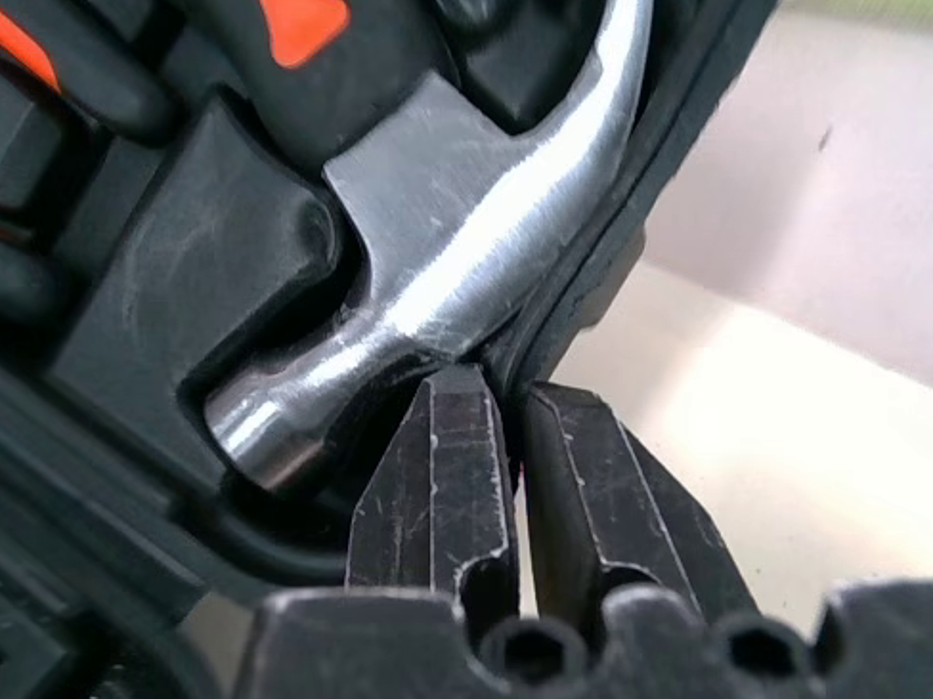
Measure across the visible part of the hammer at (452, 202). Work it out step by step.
Physical size ≈ 2.9 cm
Opposite edges: (382, 122), (532, 293)
Apparent size = √((532 − 382)² + (293 − 122)²) = 227 px
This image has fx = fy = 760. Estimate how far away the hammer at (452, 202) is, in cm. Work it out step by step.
Depth = focal length × physical size / apparent size = 760 × 2.9 / 227 = 9.7 cm
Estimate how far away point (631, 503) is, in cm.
6.7
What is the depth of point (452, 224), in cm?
9.5
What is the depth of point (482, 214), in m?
0.094
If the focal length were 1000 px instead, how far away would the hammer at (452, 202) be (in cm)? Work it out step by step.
Depth = focal length × physical size / apparent size = 1000 × 2.9 / 227 = 12.8 cm
